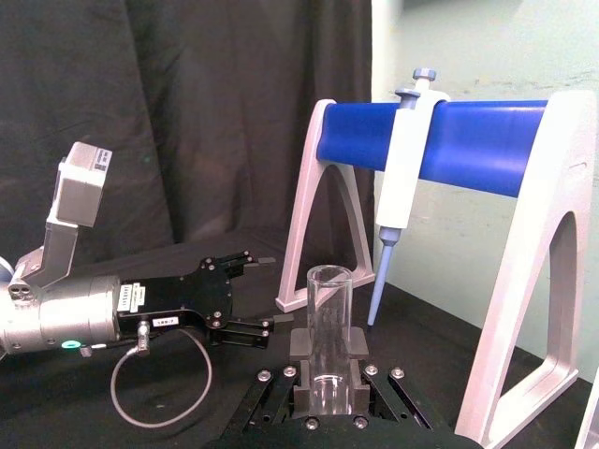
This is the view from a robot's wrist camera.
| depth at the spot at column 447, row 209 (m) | 0.786 |
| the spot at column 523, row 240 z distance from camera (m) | 0.247 |
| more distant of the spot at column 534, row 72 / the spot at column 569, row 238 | spot at column 534, row 72 |
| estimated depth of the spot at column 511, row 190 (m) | 0.267 |
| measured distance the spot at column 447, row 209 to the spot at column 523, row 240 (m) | 0.566 |
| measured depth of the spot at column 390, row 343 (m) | 0.449 |
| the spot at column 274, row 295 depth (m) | 0.555 |
